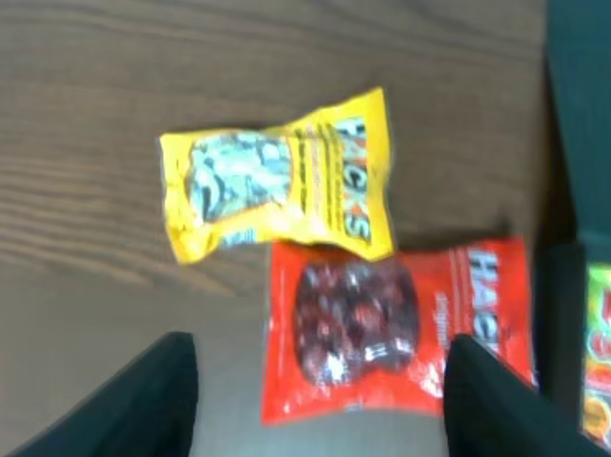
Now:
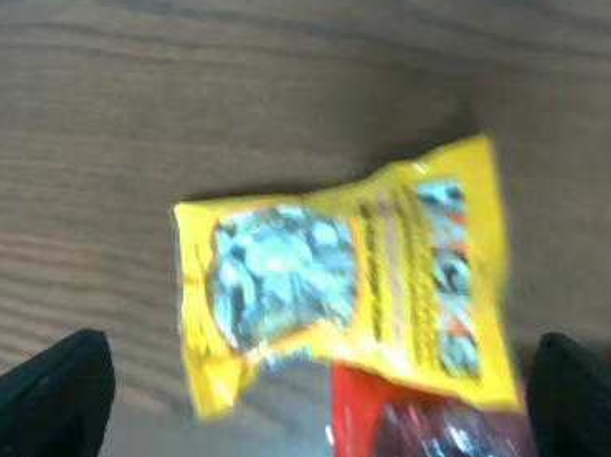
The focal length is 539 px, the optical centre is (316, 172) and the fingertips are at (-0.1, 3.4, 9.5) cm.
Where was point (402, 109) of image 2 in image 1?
[328, 75]
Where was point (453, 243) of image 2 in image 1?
[357, 159]
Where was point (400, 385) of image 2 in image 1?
[317, 244]
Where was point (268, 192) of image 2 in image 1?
[231, 126]
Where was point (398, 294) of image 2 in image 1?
[319, 185]
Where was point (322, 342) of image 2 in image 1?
[265, 217]
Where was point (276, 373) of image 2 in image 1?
[231, 250]
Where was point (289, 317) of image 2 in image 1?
[243, 202]
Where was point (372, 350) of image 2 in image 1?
[300, 219]
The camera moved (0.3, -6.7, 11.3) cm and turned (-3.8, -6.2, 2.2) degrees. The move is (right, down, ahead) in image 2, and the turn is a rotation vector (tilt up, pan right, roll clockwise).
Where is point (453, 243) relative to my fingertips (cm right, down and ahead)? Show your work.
In image 1: (357, 159)
Lens distortion: small
With the camera's turn undone = (357, 159) rotated by (3.8, 6.2, -2.2) degrees = (415, 120)
Parallax in y = 120 - 243 = -123 px
Pixels from centre = 120 - 172 = -52 px
Depth = (focal length × move down - pixels from centre × move ahead) / parallax = (539 × (-6.7) - (-52) × 11.3) / (-123) = (-3611.3 - (-587.6)) / (-123) = -3023.7 / (-123) = 24.6 cm
Right of the camera = (x - centre x) × depth / focal length = (453 - 316) × 24.6 / 539 = 6.3 cm
Down from the camera = (y - centre y) × depth / focal length = (243 - 172) × 24.6 / 539 = 3.2 cm
Offset = (right, down, depth) - fingertips = (6.3, 3.2, 24.6) - (-0.1, 3.4, 9.5) = (6.4, -0.2, 15.1) cm
If I closed now, would that point be between the fingertips? no
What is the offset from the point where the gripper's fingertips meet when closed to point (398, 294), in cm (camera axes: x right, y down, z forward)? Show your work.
In image 1: (319, 185)
Lens distortion: small
With the camera's turn undone = (319, 185) rotated by (3.8, 6.2, -2.2) degrees = (377, 148)
Parallax in y = 148 - 294 = -146 px
Pixels from centre = 148 - 172 = -24 px
Depth = (focal length × move down - pixels from centre × move ahead) / parallax = (539 × (-6.7) - (-24) × 11.3) / (-146) = (-3611.3 - (-271.2)) / (-146) = -3340.1 / (-146) = 22.9 cm
Right of the camera = (x - centre x) × depth / focal length = (398 - 316) × 22.9 / 539 = 3.5 cm
Down from the camera = (y - centre y) × depth / focal length = (294 - 172) × 22.9 / 539 = 5.2 cm
Offset = (right, down, depth) - fingertips = (3.5, 5.2, 22.9) - (-0.1, 3.4, 9.5) = (3.6, 1.8, 13.4) cm
If I closed now, would that point be between the fingertips? no
